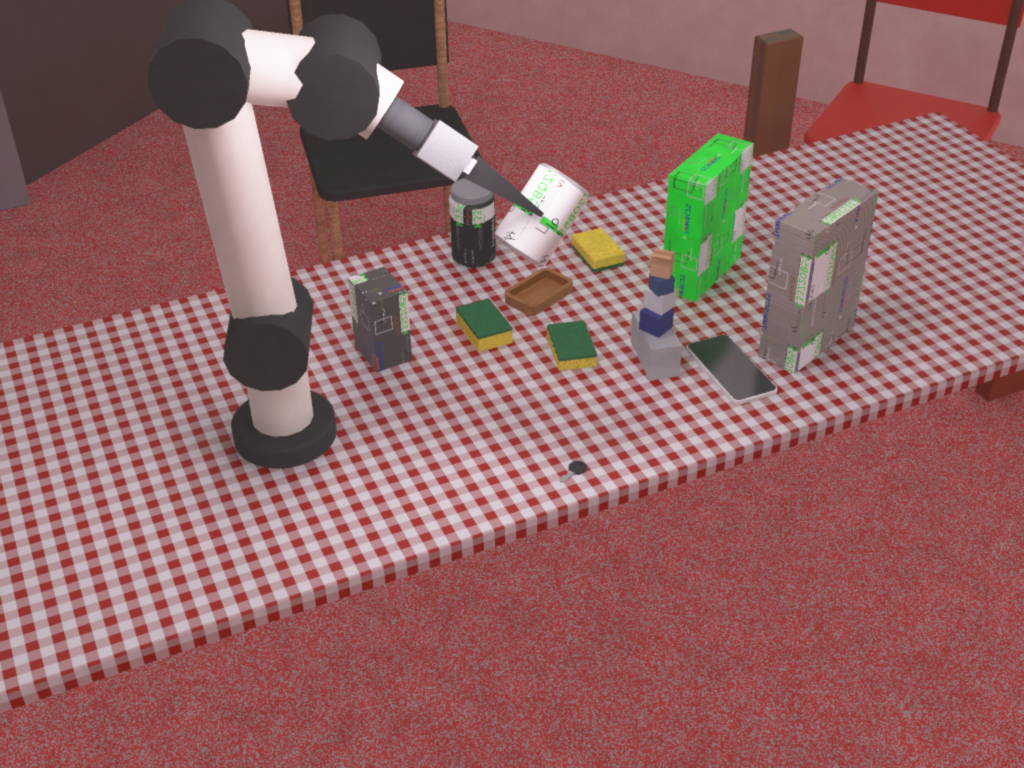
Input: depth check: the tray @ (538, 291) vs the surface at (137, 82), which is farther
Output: The surface at (137, 82)
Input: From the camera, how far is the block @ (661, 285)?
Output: 183 cm
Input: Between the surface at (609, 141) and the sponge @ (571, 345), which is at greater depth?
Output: The surface at (609, 141)
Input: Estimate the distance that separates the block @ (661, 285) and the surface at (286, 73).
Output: 62 cm
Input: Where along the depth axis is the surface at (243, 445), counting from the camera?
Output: 174 cm
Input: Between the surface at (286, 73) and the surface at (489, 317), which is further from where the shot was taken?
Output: The surface at (489, 317)
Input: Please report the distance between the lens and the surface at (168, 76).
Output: 141 cm
